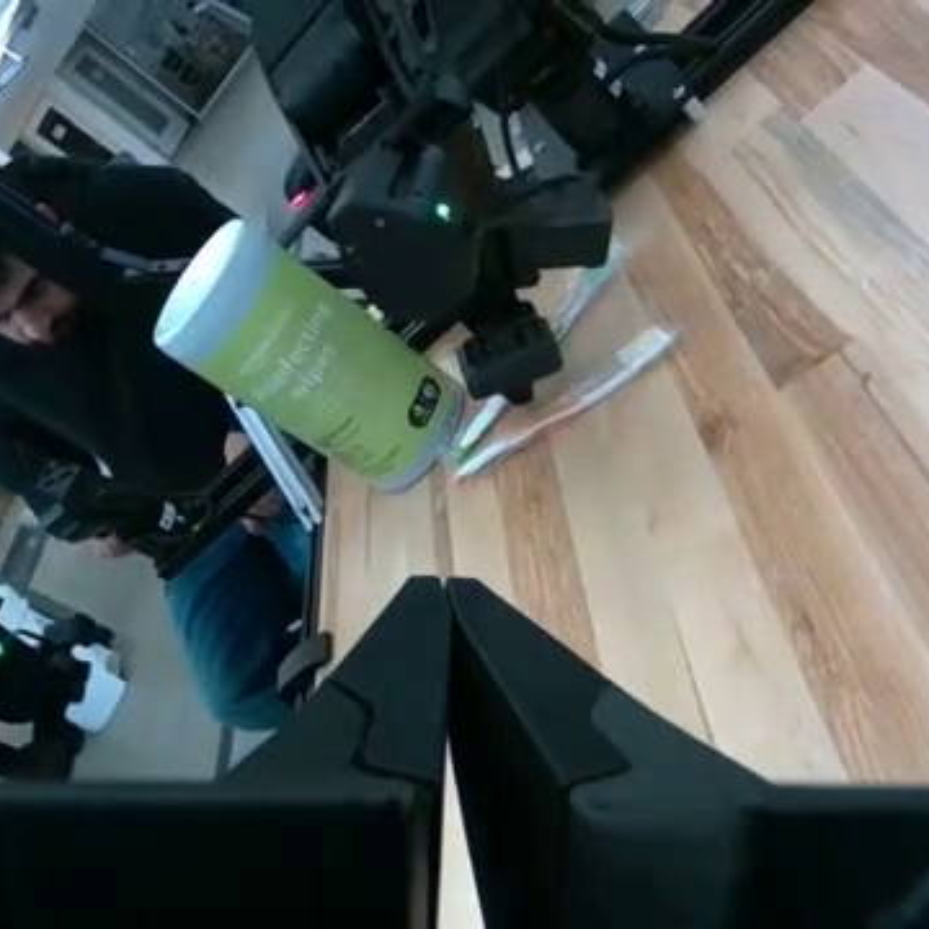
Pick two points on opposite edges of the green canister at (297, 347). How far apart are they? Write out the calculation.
Actual span ≈ 22.5 cm
Opposite edges: (184, 272), (446, 447)
Apparent span = √((446 - 184)² + (447 - 272)²) = 315 px
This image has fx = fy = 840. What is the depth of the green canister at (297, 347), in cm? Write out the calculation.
Distance = focal length × actual span / apparent span = 840 × 22.5 / 315 = 60.0 cm
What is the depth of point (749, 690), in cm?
34.5
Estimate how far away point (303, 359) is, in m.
0.572
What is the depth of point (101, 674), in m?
3.277
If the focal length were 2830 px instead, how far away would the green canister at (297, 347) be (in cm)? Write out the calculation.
Distance = focal length × actual span / apparent span = 2830 × 22.5 / 315 = 202.1 cm
